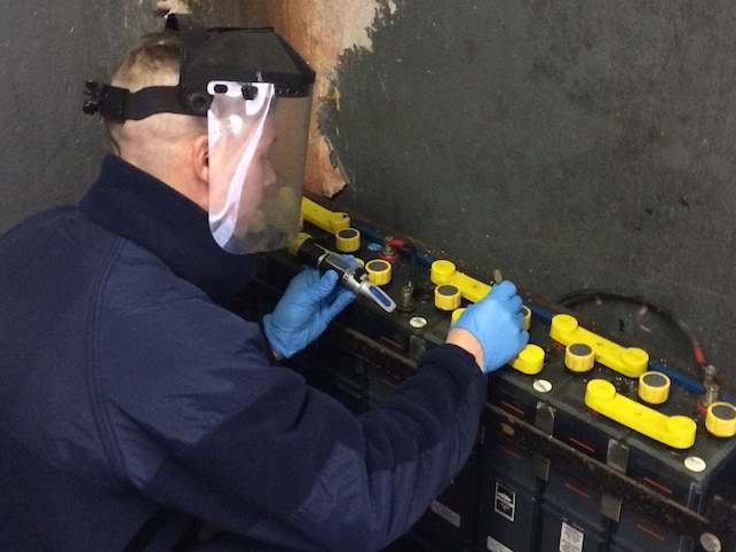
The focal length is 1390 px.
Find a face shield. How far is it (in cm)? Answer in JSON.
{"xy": [237, 127], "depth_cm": 171.2}
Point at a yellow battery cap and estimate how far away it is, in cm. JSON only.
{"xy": [640, 416], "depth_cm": 174.4}
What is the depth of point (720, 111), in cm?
176.7
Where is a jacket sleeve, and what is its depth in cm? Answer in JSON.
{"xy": [272, 431], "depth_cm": 159.3}
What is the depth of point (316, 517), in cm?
162.3
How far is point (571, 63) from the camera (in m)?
1.894
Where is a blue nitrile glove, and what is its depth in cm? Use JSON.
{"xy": [305, 310], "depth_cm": 200.1}
